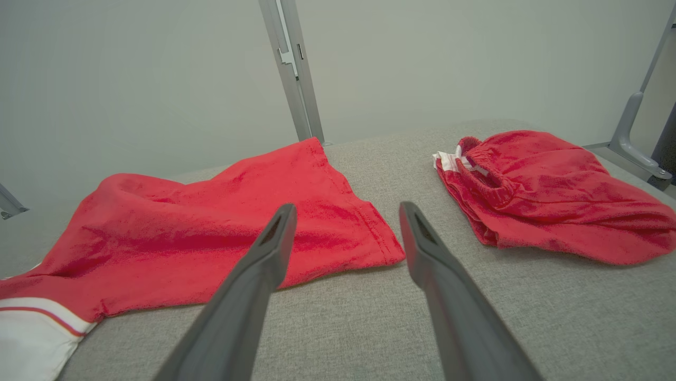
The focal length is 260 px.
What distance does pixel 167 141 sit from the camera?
731mm

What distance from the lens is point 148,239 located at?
26.5 centimetres

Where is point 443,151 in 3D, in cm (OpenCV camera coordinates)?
(15.3, -5.5, 37.3)

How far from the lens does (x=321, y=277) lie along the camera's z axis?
0.23m

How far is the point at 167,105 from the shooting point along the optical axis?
2.225 feet

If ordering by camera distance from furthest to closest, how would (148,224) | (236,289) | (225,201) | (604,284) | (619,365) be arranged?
(225,201) > (148,224) > (604,284) > (619,365) > (236,289)

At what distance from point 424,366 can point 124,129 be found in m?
0.88

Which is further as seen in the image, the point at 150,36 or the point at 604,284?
the point at 150,36

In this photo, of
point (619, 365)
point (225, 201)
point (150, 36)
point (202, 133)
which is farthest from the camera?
point (202, 133)

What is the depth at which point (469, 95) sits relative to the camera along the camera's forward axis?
28.50 inches

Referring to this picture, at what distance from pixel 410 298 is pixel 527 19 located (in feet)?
2.57

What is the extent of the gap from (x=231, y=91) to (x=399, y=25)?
44.8 cm

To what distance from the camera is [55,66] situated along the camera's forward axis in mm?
604

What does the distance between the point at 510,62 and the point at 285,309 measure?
2.686 ft

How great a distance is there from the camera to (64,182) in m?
0.78

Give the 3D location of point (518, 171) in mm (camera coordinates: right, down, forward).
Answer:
(175, -18, 249)

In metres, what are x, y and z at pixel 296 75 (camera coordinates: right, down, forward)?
(-0.105, -0.291, 0.668)

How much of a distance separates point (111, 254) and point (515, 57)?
0.92 meters

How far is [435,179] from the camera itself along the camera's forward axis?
0.32 metres

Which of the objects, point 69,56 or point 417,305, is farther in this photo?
point 69,56

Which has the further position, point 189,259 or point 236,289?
point 189,259

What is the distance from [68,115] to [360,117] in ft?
2.60

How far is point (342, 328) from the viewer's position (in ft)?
0.62
